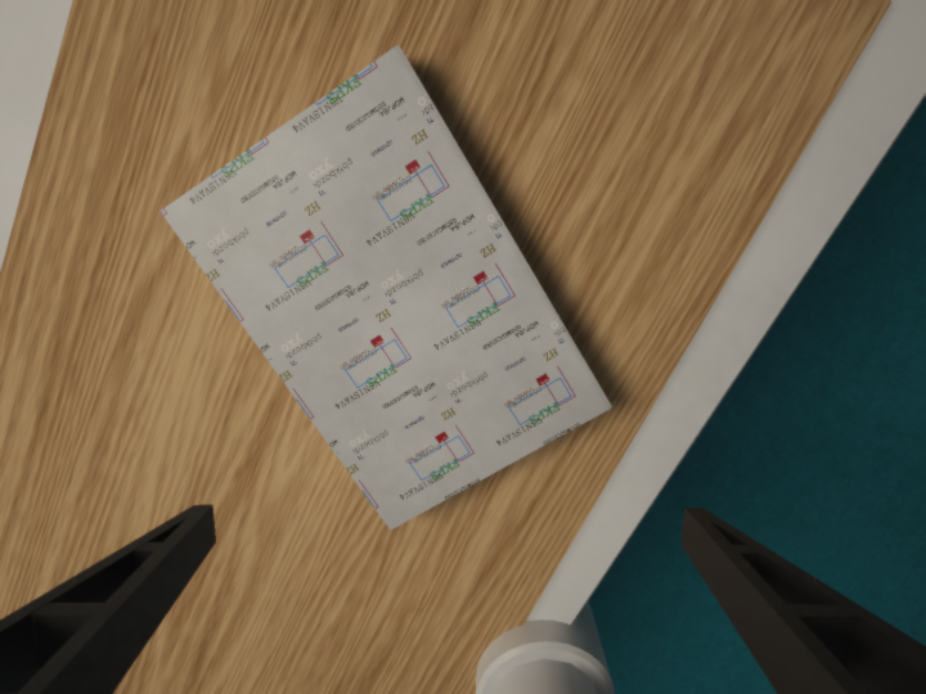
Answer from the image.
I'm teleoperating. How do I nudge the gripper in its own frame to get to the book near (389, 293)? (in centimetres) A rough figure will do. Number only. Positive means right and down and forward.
-3, -2, 19
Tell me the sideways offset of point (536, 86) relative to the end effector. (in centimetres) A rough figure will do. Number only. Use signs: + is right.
4
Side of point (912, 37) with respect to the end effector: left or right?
right
